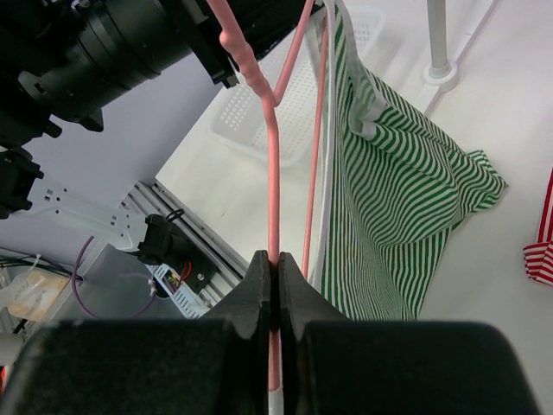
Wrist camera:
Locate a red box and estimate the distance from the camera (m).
This photo doesn't show any red box.
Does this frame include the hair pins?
no
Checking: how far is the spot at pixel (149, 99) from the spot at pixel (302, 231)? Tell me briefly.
Close to 0.520 meters.
